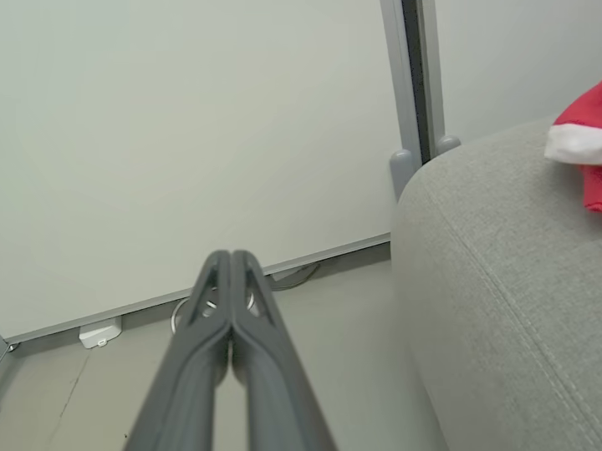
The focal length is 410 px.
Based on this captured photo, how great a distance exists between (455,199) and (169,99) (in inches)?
18.64

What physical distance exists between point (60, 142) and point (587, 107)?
2.321 feet

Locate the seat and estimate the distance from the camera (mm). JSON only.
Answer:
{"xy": [538, 346], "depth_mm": 263}

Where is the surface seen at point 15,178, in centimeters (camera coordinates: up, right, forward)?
(8.9, -52.2, 67.7)

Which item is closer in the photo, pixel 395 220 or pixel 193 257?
pixel 395 220

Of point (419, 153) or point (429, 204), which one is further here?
point (419, 153)

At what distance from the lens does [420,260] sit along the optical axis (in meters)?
0.419

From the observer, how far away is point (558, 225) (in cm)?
32.0

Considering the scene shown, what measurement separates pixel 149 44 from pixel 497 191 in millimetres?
527

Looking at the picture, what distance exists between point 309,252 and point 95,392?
1.713 feet

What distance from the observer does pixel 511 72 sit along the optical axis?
28.57 inches

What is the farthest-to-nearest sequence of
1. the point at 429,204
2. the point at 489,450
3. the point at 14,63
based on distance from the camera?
the point at 14,63, the point at 429,204, the point at 489,450

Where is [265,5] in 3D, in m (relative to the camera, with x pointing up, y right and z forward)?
(0.327, -0.054, 0.616)

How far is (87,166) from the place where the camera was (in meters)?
0.688

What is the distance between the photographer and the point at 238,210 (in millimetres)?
777

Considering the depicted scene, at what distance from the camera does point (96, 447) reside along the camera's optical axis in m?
0.649

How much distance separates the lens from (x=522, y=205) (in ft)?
1.164

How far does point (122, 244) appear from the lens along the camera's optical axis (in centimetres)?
77.5
